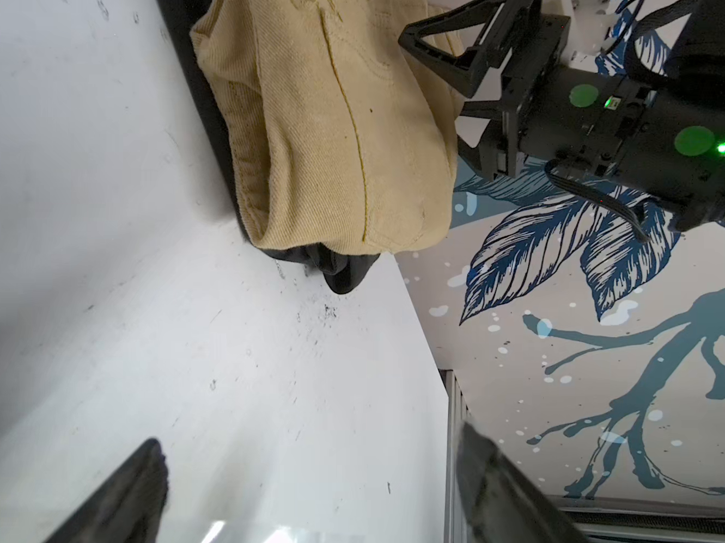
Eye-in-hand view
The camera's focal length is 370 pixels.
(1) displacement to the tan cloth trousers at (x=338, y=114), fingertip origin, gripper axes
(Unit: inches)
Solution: 0.5 inches to the right; 2.3 inches up; 5.2 inches forward.
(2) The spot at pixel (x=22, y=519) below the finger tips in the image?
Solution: Yes.
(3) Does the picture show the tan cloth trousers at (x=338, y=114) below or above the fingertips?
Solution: Above.
